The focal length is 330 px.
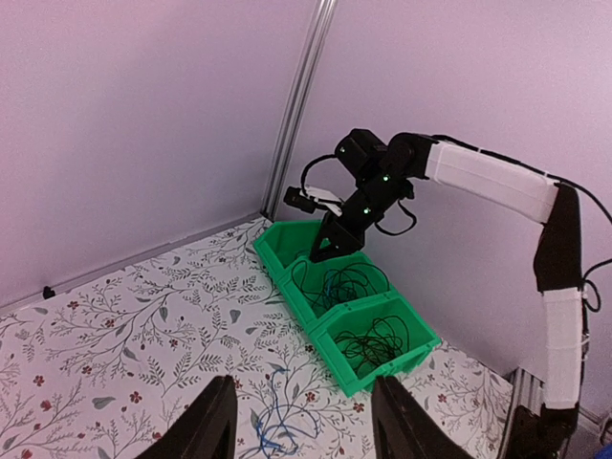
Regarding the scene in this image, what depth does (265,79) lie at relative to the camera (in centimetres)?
62.0

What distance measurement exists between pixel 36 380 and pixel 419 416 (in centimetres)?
47.6

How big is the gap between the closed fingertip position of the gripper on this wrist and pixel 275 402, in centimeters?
36.9

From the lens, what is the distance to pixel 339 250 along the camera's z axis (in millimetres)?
520

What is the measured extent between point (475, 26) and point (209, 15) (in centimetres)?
46.6

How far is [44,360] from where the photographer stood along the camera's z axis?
0.326 m

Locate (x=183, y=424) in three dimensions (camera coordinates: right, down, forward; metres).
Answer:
(-0.029, 0.047, 0.064)

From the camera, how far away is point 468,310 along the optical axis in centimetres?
61.9

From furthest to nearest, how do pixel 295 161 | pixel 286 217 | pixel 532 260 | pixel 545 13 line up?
pixel 286 217 → pixel 295 161 → pixel 532 260 → pixel 545 13

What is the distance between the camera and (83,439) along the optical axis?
0.269m

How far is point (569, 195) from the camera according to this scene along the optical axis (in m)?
0.289

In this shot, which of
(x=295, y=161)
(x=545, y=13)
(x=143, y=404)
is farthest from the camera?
(x=295, y=161)

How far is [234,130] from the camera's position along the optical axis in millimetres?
633

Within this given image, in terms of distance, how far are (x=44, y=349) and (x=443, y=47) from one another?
2.717 ft

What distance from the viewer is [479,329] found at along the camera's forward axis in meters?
0.613

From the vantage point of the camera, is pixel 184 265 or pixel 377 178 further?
pixel 184 265

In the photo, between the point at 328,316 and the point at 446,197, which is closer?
the point at 328,316

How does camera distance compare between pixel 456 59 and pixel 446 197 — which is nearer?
pixel 456 59

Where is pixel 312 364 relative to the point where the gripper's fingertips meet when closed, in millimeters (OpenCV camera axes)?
(13, 166, 385)

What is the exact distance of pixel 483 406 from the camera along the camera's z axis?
0.465 meters

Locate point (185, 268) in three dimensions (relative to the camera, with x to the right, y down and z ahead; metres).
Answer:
(-0.219, 0.080, 0.579)

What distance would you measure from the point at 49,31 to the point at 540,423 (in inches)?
34.01

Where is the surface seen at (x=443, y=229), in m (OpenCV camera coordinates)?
(0.280, 0.009, 0.613)

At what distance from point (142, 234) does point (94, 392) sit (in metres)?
0.322

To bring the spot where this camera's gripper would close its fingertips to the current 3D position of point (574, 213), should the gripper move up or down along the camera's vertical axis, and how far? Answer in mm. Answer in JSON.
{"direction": "up", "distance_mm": 65}

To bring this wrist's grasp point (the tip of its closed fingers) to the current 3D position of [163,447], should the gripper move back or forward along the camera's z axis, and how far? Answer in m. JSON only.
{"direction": "back", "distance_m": 0.039}

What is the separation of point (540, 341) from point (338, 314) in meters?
0.463
